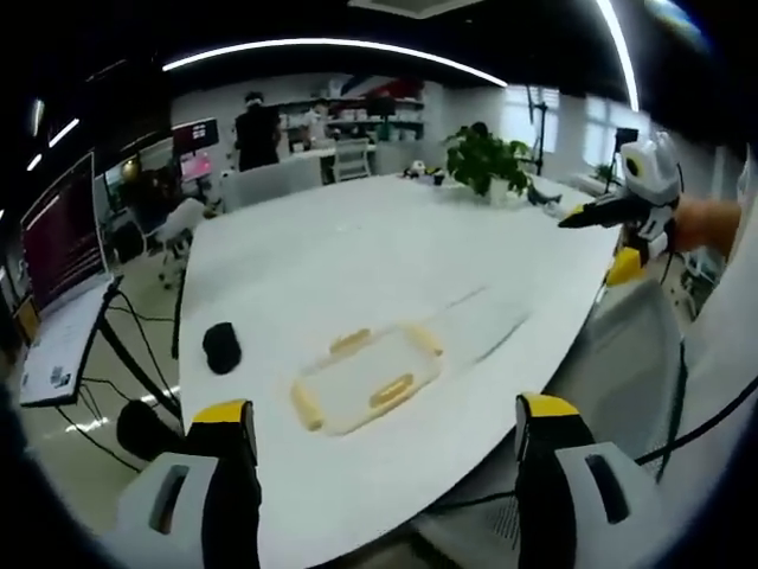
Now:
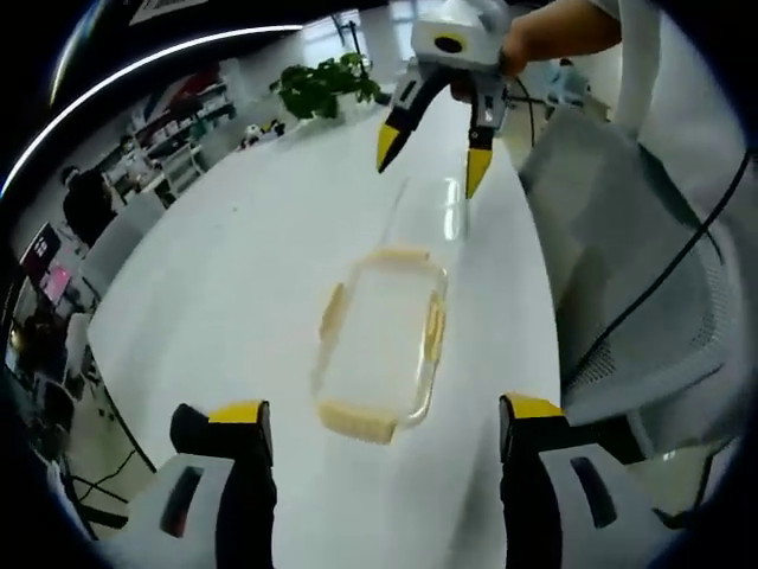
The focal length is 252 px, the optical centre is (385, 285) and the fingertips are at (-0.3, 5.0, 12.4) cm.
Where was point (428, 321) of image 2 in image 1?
[387, 387]
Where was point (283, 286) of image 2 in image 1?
[342, 305]
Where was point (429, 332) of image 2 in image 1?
[382, 393]
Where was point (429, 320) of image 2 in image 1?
[389, 387]
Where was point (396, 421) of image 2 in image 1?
[323, 422]
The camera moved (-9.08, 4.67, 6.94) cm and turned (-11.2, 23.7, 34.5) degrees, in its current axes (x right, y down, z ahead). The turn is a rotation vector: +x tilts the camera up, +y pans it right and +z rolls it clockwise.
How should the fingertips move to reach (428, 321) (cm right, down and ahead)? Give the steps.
In image 1: (387, 387)
Lens distortion: small
Corrected for the turn = (387, 387) rotated by (11.2, -23.7, -34.5) degrees = (331, 350)
Parallax in x = 331 − 428 = -97 px
Pixels from centre = 331 − 385 = -54 px
Depth = (focal length × move right − pixels from centre × move ahead) / parallax = (252 × (-9.08) − (-54) × 6.94) / (-97) = (-2288.16 − (-374.76)) / (-97) = -1913.4 / (-97) = 19.7 cm
Right of the camera = (x − centre x) × depth / focal length = (428 − 385) × 19.7 / 252 = 3.4 cm
Down from the camera = (y − centre y) × depth / focal length = (321 − 285) × 19.7 / 252 = 2.8 cm
Offset = (right, down, depth) − fingertips = (3.4, 2.8, 19.7) − (-0.3, 5.0, 12.4) = (3.7, -2.2, 7.3) cm
Between the fingers? no
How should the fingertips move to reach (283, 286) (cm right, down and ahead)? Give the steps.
In image 1: (342, 305)
Lens distortion: too large to triangulate
Estimated depth ≈ 30.4 cm
Right of the camera ≈ -13.0 cm
Down from the camera ≈ 0.1 cm
Offset = (right, down, depth) − fingertips = (-13.0, 0.1, 30.4) − (-0.3, 5.0, 12.4) = (-12.7, -4.9, 18.0) cm
Between the fingers? no
